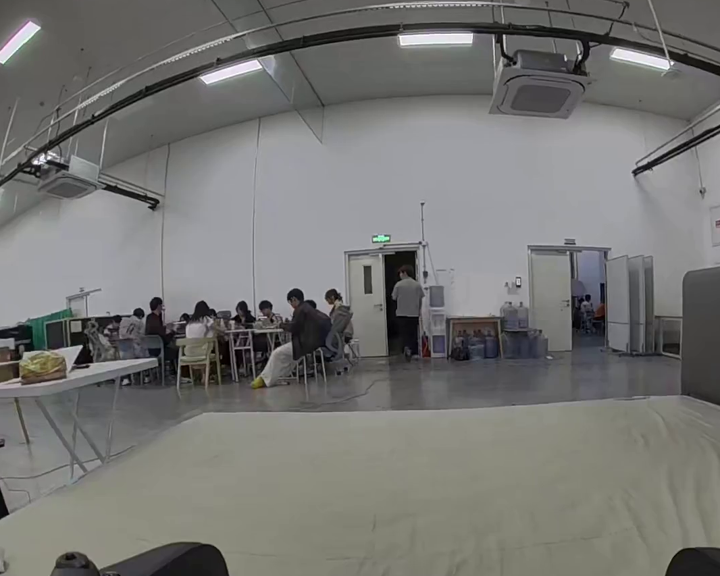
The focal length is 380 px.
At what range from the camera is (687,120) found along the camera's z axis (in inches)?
246.70

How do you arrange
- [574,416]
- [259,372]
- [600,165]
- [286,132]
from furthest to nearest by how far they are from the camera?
[286,132]
[600,165]
[259,372]
[574,416]

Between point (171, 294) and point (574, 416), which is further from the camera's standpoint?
point (171, 294)

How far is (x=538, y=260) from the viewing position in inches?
273.78

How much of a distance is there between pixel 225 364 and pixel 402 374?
2.797 m

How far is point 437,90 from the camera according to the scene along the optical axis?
23.778 ft

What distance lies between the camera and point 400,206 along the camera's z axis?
750.7 centimetres

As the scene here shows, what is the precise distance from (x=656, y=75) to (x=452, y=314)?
6.323 m

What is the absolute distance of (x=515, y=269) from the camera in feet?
23.039

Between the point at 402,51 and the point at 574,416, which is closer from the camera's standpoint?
the point at 574,416

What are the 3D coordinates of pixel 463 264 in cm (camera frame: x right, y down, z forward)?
(196.2, -48.5, 721.5)

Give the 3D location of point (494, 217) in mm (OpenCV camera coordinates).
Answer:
(2553, -1441, 7158)

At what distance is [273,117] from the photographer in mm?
8099

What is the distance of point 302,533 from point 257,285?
25.181ft

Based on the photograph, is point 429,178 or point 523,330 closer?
point 523,330

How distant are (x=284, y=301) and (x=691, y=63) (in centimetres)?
772.2

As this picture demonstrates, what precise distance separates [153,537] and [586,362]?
6.269m

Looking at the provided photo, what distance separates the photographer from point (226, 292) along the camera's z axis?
8.048 meters

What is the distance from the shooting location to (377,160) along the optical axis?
763.4 centimetres

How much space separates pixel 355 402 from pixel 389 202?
467.7cm

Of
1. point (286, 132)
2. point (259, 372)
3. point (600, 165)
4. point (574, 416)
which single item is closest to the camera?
point (574, 416)

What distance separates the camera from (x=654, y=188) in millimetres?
6518

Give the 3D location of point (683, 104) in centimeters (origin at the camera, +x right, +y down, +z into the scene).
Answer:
(642.2, -445.9, 569.2)
